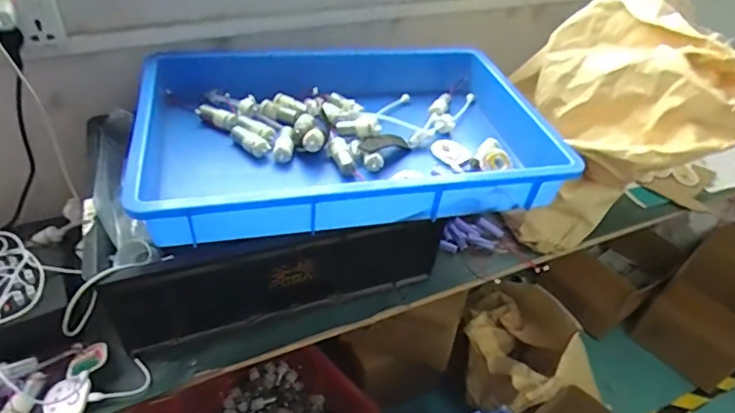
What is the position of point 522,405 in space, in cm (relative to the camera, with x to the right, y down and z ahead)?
(34.9, 45.0, 113.9)

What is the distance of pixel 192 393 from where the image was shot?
1.264 metres

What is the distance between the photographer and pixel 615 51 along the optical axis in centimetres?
85.7

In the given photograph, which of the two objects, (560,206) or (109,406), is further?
(560,206)

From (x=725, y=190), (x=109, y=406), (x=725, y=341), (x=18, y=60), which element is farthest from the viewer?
(x=725, y=341)

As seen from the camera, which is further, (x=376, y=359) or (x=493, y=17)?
(x=376, y=359)

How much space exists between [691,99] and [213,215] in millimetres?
698

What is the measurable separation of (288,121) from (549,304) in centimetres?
80.9

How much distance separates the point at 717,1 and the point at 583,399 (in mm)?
1282

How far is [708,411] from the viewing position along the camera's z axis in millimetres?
1570

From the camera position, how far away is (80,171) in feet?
2.924

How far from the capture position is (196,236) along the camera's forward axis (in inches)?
23.86

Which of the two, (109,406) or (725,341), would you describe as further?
(725,341)

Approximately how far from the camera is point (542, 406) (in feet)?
3.891

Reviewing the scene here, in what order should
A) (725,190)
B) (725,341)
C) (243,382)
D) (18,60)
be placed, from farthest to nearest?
(725,341), (243,382), (725,190), (18,60)

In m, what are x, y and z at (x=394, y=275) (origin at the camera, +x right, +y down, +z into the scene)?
(0.042, 0.109, 0.796)

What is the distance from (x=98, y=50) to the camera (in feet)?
2.613

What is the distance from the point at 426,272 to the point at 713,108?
1.595ft

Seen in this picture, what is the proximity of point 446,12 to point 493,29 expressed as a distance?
0.164m

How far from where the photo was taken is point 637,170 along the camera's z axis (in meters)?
0.795

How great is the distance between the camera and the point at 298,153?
74.7 cm

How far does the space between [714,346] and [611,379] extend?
1.107 feet

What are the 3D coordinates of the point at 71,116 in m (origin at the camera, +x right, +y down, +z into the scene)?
(-0.489, -0.149, 0.834)
